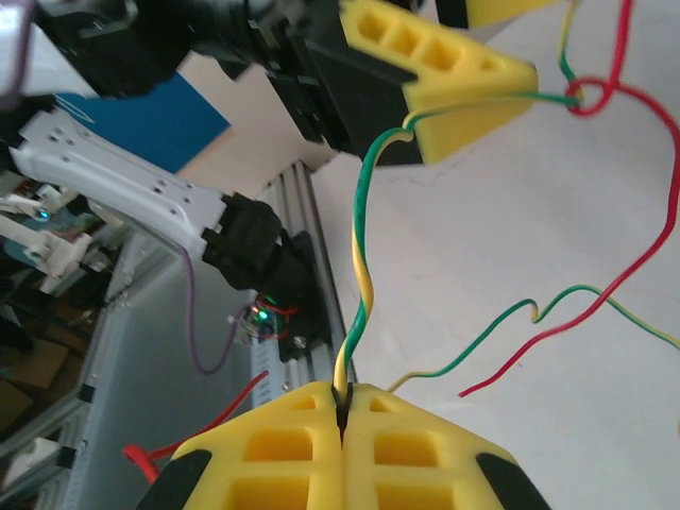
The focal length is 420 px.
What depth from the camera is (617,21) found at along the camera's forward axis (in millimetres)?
467

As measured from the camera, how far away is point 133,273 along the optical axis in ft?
3.206

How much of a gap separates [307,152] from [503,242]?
0.455 meters

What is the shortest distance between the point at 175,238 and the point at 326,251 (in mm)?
200

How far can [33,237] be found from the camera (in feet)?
4.017

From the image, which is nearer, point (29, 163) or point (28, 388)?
point (29, 163)

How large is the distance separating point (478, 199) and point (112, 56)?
35.3cm

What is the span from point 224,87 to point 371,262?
38.5 centimetres

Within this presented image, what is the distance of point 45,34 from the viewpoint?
245 millimetres

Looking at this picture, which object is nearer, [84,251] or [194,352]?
[194,352]

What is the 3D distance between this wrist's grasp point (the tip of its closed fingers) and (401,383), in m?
0.296

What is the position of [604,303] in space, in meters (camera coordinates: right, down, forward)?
(0.199, 0.036, 0.309)

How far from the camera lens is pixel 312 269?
54.5 cm

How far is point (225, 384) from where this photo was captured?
53.0 cm

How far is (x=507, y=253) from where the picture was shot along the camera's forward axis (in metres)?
0.386

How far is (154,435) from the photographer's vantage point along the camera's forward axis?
0.562m

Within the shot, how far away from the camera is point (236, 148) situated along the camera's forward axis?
727mm

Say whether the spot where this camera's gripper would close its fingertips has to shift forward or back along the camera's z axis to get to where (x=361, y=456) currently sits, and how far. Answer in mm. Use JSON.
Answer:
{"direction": "back", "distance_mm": 31}

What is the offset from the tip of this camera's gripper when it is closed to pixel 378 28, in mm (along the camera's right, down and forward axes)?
(12, -106, 38)

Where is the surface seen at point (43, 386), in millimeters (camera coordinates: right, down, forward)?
(-1827, 813, 2561)

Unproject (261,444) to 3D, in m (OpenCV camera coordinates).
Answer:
(-0.013, 0.032, 0.071)

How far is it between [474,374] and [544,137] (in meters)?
0.265

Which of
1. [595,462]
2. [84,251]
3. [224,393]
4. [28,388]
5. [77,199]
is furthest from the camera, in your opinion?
[28,388]

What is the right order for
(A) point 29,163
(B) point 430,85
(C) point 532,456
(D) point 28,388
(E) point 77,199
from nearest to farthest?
(B) point 430,85 < (C) point 532,456 < (A) point 29,163 < (E) point 77,199 < (D) point 28,388

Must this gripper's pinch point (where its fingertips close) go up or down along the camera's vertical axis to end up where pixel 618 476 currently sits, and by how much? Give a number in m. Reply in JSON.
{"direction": "down", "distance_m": 0.100}

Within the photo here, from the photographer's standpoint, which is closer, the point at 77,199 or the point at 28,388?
the point at 77,199

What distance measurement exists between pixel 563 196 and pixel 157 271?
787 mm
